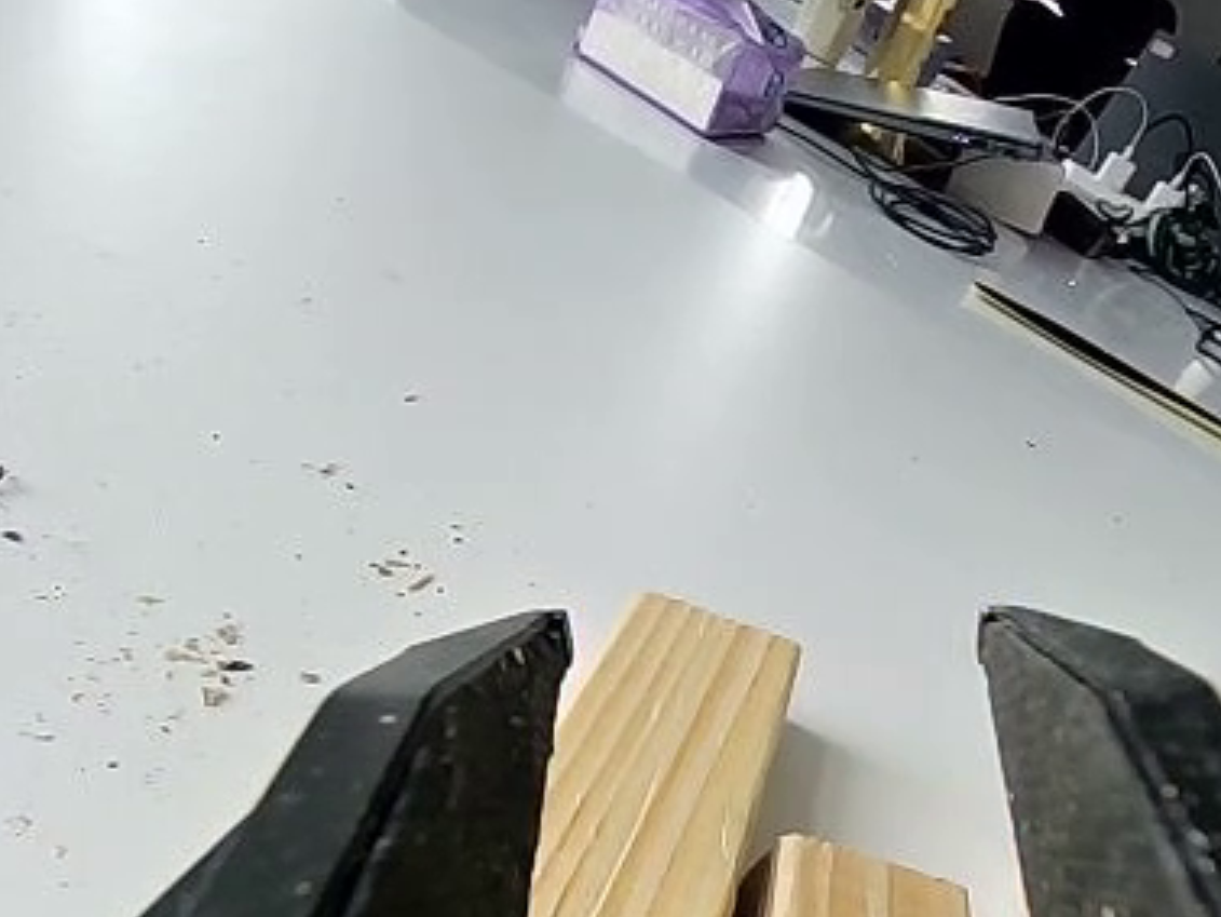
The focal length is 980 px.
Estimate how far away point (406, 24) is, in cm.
46.4
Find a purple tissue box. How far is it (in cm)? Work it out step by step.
Location: (684, 46)
Edges: (594, 8), (786, 92)
Apparent size = √((786 - 594)² + (92 - 8)²) = 210 px
Real size ≈ 12.6 cm
Distance from the camera = focal length · real size / apparent size = 980 · 12.6 / 210 = 58.8 cm
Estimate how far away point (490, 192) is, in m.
0.35
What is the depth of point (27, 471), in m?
0.17
